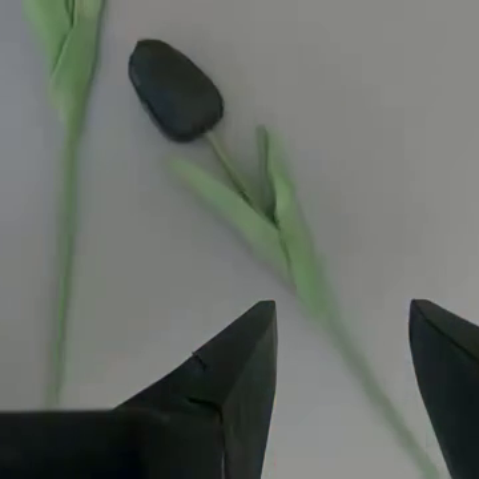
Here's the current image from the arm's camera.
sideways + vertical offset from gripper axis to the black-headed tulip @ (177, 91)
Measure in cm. Left by 6 centimetres, then up by 5 centimetres.
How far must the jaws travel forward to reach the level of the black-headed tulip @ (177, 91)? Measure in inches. 4 inches.
